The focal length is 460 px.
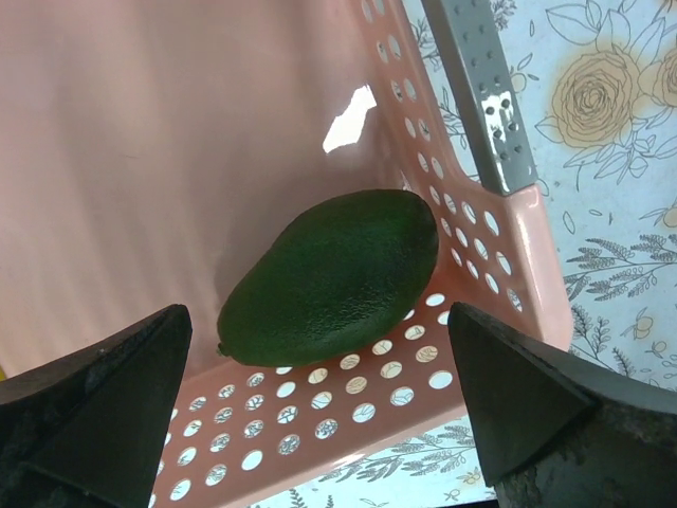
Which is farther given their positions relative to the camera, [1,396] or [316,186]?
[316,186]

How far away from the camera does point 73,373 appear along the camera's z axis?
0.279 ft

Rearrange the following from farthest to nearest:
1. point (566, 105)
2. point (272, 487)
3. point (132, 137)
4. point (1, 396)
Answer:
1. point (566, 105)
2. point (132, 137)
3. point (272, 487)
4. point (1, 396)

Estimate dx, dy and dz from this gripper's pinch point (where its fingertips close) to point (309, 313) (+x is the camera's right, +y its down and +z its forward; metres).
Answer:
(-0.004, 0.001, 0.013)

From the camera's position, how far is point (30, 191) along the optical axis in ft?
0.616

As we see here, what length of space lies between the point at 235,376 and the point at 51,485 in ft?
0.474

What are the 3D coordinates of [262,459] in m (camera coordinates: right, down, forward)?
(-0.027, 0.074, 0.163)

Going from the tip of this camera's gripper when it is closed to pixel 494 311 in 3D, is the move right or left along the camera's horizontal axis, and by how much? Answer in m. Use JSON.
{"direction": "right", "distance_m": 0.066}

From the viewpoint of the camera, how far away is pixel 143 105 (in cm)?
18.3

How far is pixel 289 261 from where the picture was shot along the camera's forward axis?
6.43 inches

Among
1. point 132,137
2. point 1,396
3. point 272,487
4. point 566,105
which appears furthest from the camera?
point 566,105

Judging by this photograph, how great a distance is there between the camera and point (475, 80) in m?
0.115

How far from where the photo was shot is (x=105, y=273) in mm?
203

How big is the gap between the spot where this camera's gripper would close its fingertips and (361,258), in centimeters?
2.5

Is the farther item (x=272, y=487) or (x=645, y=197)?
(x=645, y=197)

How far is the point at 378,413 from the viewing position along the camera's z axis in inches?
6.31

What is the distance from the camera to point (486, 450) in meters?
0.119

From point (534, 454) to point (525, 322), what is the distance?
65 mm

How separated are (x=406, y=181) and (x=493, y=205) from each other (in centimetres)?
7.3

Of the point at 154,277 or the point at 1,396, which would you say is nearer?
the point at 1,396

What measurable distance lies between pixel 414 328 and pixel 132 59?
0.509 feet

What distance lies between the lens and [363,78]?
19.0 cm

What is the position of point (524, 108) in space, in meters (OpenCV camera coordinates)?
(0.082, -0.064, 0.206)

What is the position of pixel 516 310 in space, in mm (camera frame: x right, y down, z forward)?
(60, 19, 156)

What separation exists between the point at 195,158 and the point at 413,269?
0.337ft

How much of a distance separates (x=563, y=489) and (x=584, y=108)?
180mm

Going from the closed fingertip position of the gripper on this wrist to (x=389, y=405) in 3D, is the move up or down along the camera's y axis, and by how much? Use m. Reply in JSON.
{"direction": "down", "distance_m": 0.033}
